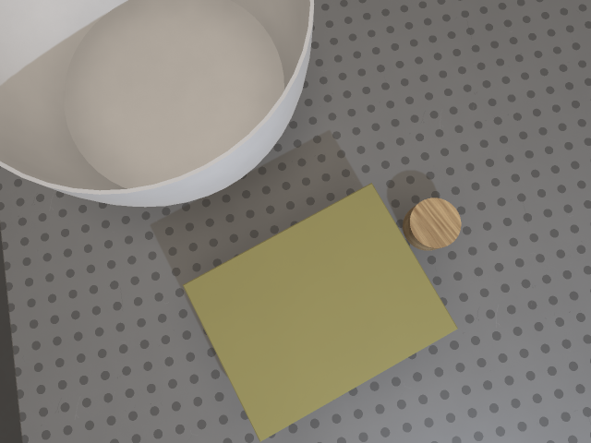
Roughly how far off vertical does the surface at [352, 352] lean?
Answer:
90 deg
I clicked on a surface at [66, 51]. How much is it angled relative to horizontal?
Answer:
67 deg
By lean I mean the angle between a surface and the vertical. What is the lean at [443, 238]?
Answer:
90 deg
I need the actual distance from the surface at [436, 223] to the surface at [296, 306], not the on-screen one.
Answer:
4.7 in
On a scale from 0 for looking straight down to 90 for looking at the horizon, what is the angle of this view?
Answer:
9 deg
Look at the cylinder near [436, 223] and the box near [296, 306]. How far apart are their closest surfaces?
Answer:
0.5 in
